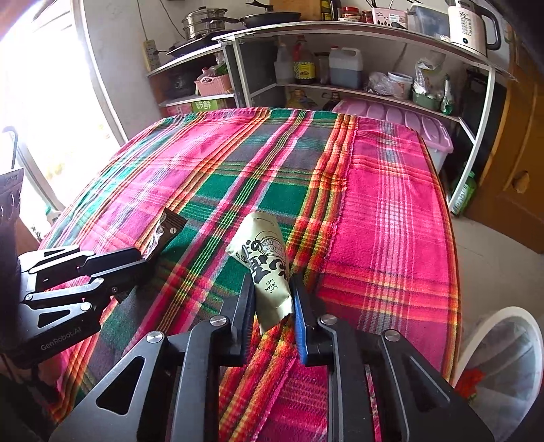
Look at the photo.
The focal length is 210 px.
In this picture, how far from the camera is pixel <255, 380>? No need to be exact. 9 cm
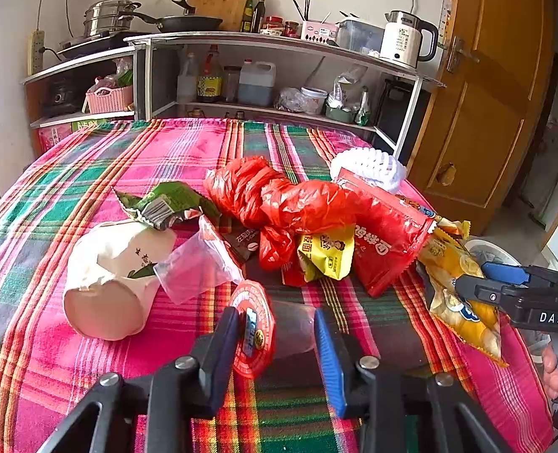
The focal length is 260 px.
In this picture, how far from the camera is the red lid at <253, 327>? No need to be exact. 11 cm
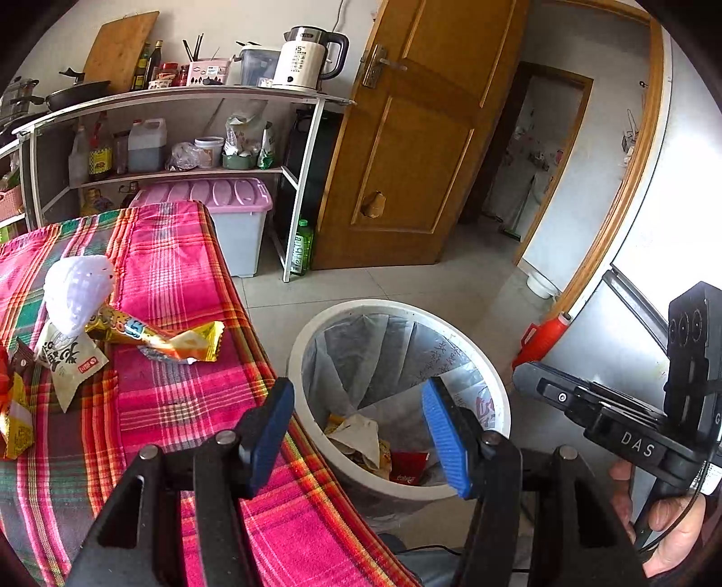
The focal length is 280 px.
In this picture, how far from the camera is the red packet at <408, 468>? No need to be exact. 33 cm
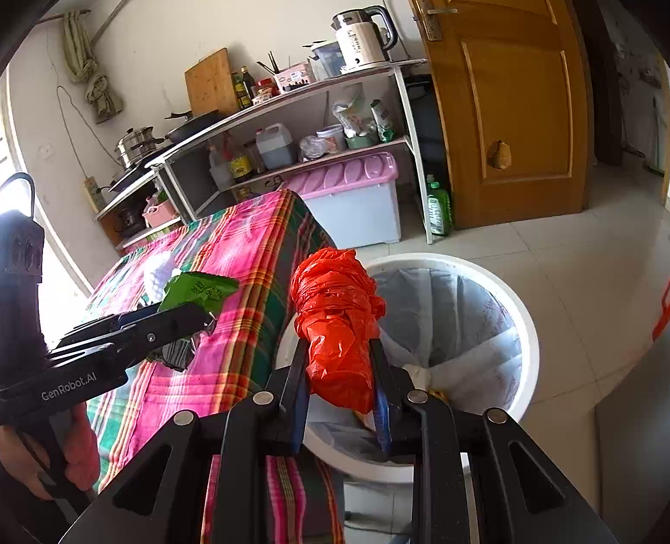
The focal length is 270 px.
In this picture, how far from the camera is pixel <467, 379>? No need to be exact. 27 cm
